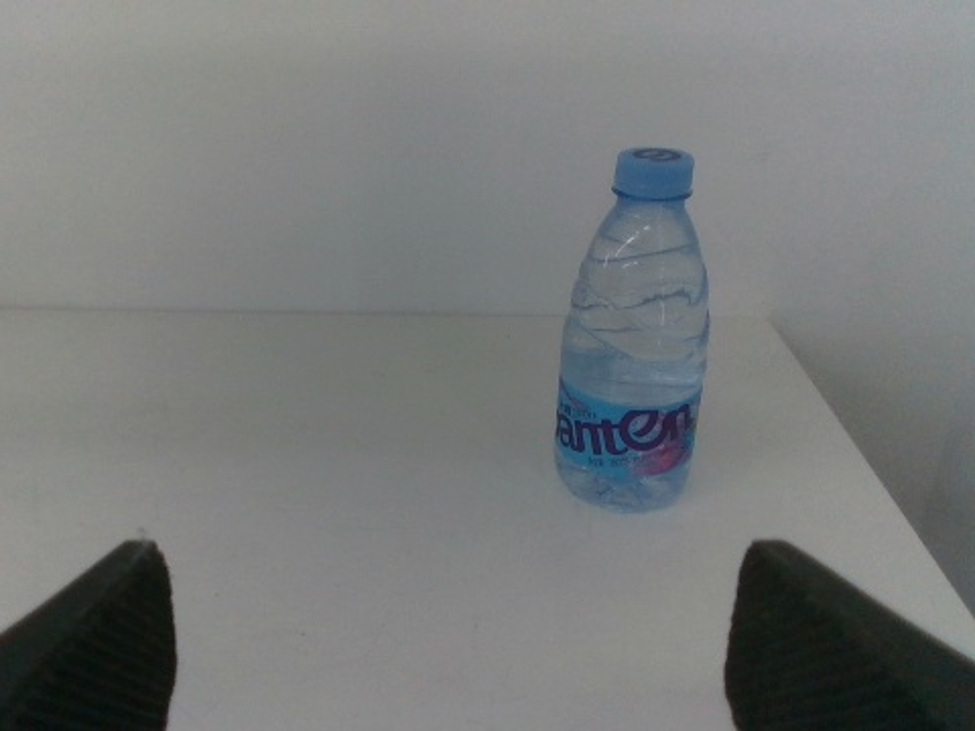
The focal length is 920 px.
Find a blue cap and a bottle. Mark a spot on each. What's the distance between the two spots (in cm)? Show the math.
Blue cap: pixel (655, 169), depth ≈ 37.9 cm
Bottle: pixel (636, 327), depth ≈ 40.4 cm
Difference in the image plane ≈ 6.4 cm
Depth difference = 40.4 - 37.9 = 2.5 cm
Distance = √(difference in the image plane² + depth difference²) = √(6.4² + 2.5²) = 6.9 cm
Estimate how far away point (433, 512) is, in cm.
44.9
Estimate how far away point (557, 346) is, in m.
0.61
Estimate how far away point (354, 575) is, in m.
0.41
